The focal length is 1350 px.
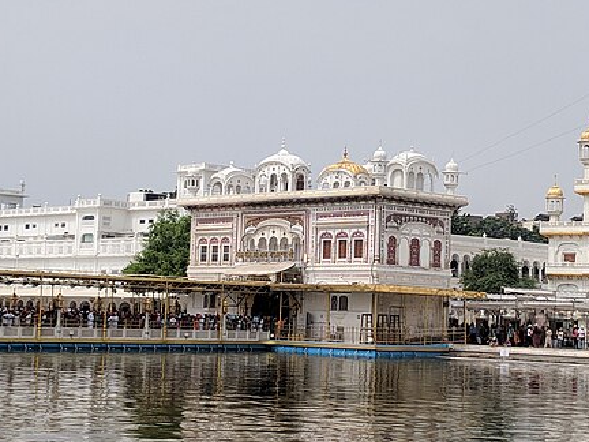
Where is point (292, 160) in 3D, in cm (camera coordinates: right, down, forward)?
(-10, -300, 6703)

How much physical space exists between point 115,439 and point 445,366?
30922 mm

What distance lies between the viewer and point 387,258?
61345 millimetres

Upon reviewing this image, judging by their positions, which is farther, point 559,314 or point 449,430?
point 559,314

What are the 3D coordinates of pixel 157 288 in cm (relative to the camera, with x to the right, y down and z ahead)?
(-604, 298, 6020)

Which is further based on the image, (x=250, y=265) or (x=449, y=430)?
(x=250, y=265)

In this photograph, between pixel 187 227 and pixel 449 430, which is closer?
pixel 449 430

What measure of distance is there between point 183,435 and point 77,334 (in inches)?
1284

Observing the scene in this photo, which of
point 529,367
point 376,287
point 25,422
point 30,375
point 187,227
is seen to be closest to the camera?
point 25,422

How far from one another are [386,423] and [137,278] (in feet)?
97.8

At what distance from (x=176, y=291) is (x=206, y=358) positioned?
504 inches

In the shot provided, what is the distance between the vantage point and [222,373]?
137 feet

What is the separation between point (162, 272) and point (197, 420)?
50.3 m

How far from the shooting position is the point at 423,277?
62940 mm

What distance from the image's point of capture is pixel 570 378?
139 ft

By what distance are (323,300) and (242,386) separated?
28.3 meters

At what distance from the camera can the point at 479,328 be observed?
219 ft

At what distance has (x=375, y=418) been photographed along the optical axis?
27.0 m

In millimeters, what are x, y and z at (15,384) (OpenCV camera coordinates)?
(-6843, 4001, 33686)

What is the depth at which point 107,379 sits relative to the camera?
36.6m

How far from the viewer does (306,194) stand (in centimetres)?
6387

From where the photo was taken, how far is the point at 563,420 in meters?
27.1

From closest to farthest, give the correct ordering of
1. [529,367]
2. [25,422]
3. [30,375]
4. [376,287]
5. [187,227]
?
[25,422]
[30,375]
[529,367]
[376,287]
[187,227]
